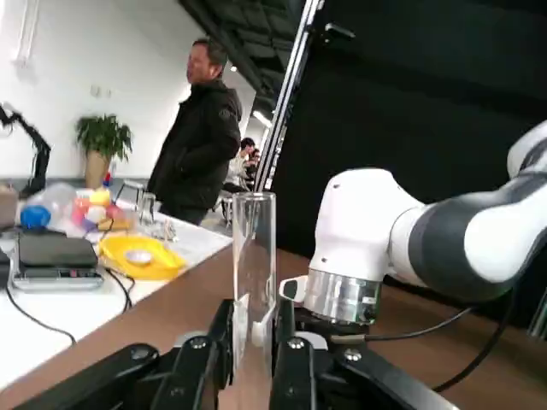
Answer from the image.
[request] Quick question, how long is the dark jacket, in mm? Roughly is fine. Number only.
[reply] 630
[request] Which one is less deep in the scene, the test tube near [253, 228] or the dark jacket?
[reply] test tube
